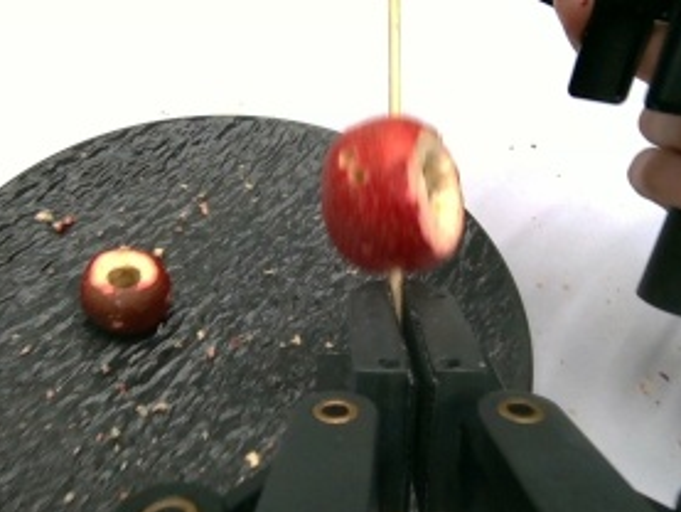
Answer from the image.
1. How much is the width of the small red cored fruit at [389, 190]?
2 centimeters
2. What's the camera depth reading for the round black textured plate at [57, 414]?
16 centimeters
